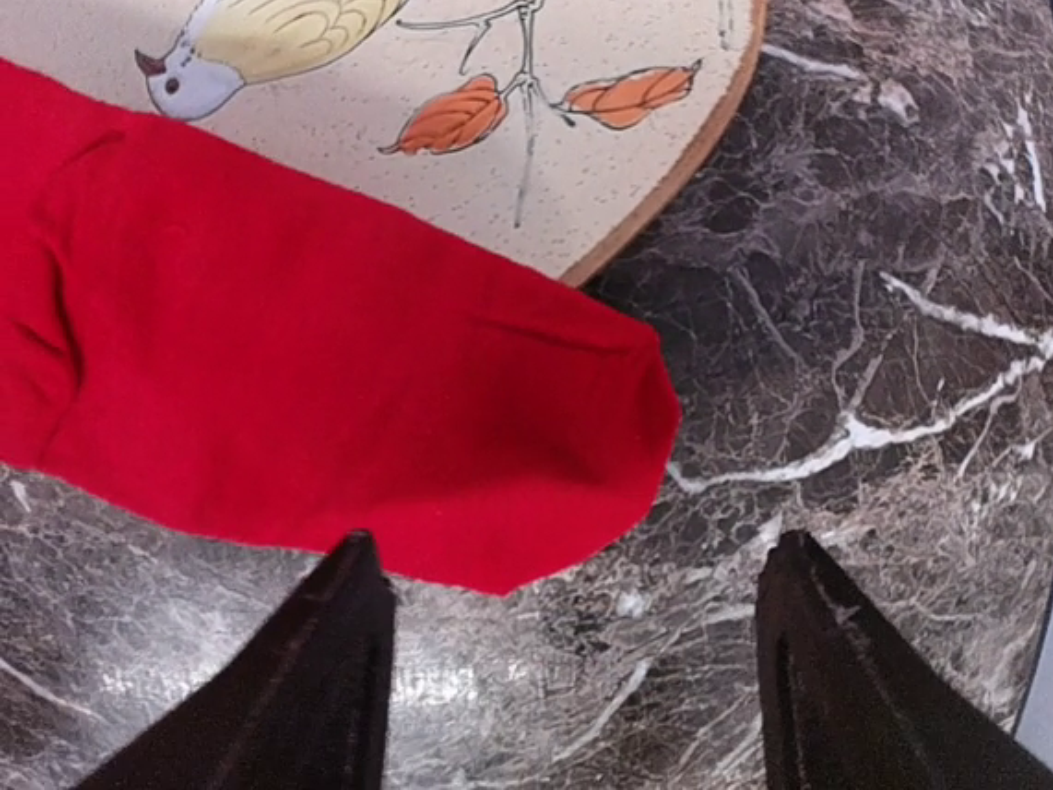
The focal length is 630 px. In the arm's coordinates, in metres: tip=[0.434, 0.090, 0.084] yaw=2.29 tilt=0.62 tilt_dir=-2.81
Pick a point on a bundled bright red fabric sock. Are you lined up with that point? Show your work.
Bundled bright red fabric sock: at (251, 355)
Spot straight below the gripper: (522, 489)
Error right in the picture ≈ -0.052 m
Error up in the picture ≈ 0.027 m
Picture right, in the arm's axes = (cos(yaw), sin(yaw)) = (cos(2.29), sin(2.29)) = (-0.659, 0.752)
Picture up, in the arm's axes = (-sin(yaw), cos(yaw)) = (-0.752, -0.659)
Move = error right × picture right + error up × picture up = -0.052 × (-0.659, 0.752) + 0.027 × (-0.752, -0.659) = (0.014, -0.057) m
Target = tip + move = (0.434, 0.090) + (0.014, -0.057) = (0.448, 0.033) m
Length of the move = √(0.014² + (-0.057)²) = 0.059 m
Lined up (within 0.02 m)? 0.059 ≥ 0.02, so no
